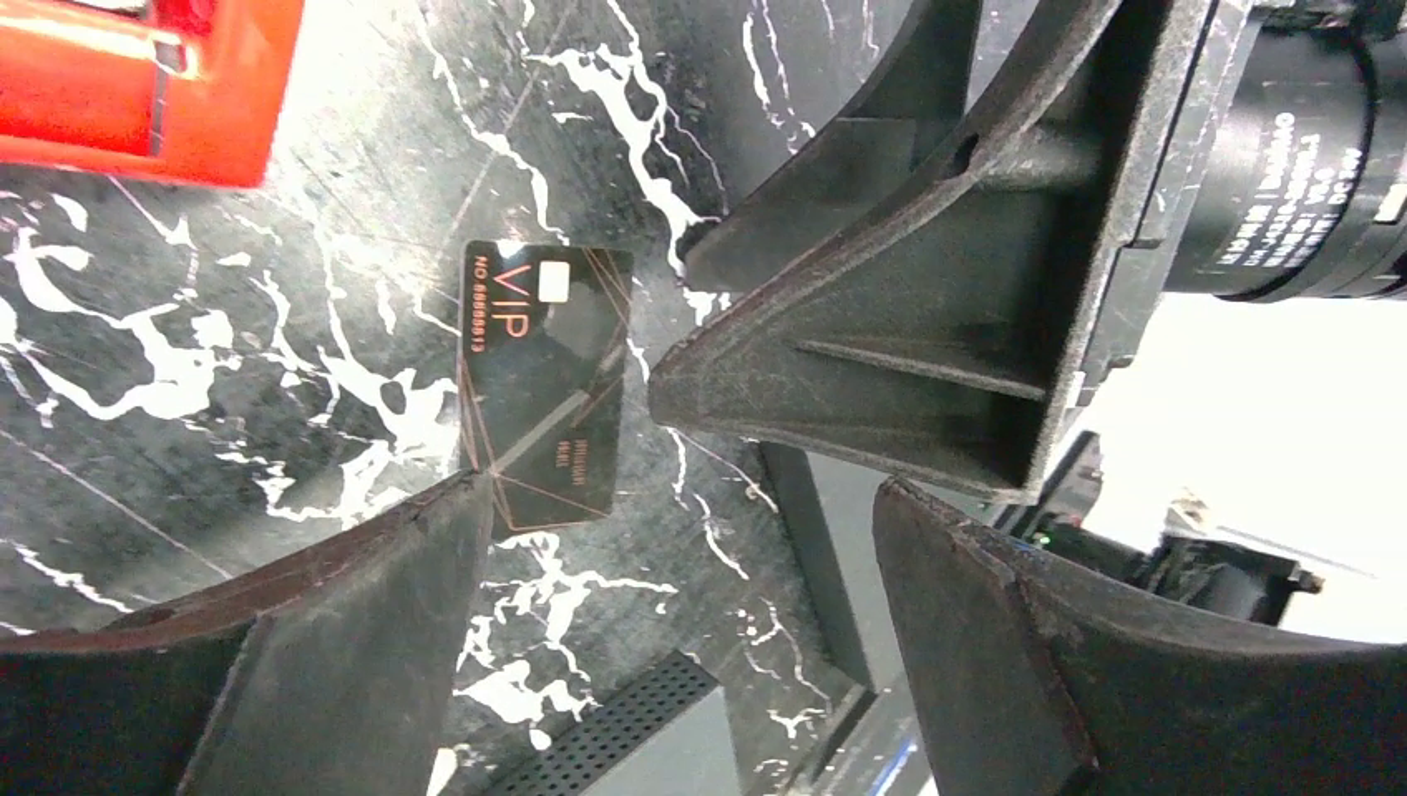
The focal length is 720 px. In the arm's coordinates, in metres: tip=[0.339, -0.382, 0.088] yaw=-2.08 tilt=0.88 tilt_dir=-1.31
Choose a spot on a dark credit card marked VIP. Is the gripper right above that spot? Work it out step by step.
Dark credit card marked VIP: pixel (545, 294)
Spot straight below the gripper: (512, 408)
Gap right in the picture ≈ 0.012 m
Gap up in the picture ≈ 0.031 m
Picture right, in the arm's axes = (cos(yaw), sin(yaw)) = (cos(-2.08), sin(-2.08)) = (-0.487, -0.873)
Picture up, in the arm's axes = (-sin(yaw), cos(yaw)) = (0.873, -0.487)
Move = gap right × picture right + gap up × picture up = 0.012 × (-0.487, -0.873) + 0.031 × (0.873, -0.487) = (0.021, -0.026) m
Goal = tip + move = (0.339, -0.382) + (0.021, -0.026) = (0.360, -0.408) m
Length of the move = √(0.021² + (-0.026)²) = 0.033 m
Lined up (within 0.02 m)? 0.033 ≥ 0.02, so no
